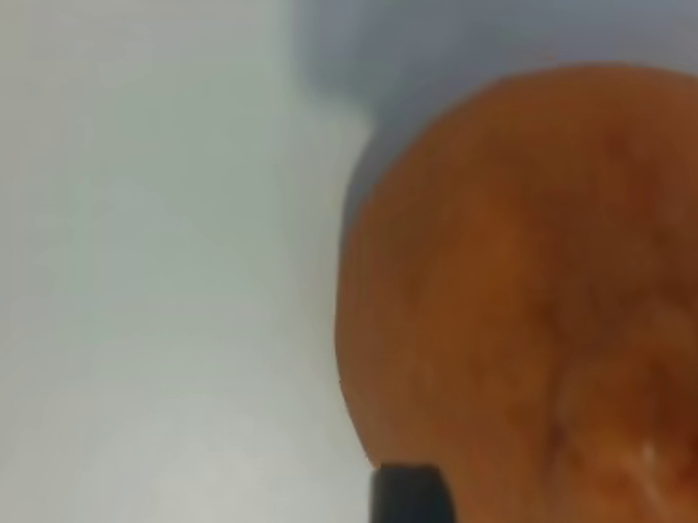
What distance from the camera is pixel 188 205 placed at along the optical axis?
0.162 metres

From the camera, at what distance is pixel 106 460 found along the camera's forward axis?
175mm

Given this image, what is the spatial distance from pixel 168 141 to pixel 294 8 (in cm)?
3.1

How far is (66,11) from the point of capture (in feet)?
0.504

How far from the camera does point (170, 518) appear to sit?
0.178 m

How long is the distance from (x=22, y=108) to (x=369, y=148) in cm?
6.0

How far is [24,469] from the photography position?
0.174 metres

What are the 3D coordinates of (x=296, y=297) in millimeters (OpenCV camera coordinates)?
(-9, 6, 166)

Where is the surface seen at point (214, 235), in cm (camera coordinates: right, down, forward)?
(-2.4, -0.4, 16.3)

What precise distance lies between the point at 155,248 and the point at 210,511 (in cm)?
5.3

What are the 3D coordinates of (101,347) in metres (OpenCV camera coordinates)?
(-0.045, 0.016, 0.169)

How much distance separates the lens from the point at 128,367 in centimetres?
17.0

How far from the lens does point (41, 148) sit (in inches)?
6.26

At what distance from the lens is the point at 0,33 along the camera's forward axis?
154 mm

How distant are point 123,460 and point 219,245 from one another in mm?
47

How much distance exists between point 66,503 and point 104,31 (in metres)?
0.089

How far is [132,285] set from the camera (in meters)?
0.165
